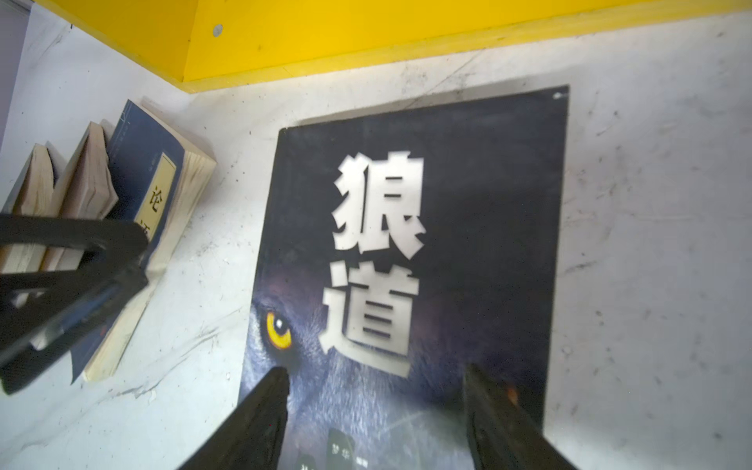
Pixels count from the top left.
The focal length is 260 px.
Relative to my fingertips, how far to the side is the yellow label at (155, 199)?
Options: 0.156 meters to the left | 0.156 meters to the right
0.156 meters to the left
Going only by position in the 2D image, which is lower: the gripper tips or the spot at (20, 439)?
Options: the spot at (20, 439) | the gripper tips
the spot at (20, 439)
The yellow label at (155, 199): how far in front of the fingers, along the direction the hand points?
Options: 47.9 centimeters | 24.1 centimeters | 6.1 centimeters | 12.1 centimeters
12.1 centimeters
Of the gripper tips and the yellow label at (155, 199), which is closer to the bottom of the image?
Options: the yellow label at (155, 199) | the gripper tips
the gripper tips
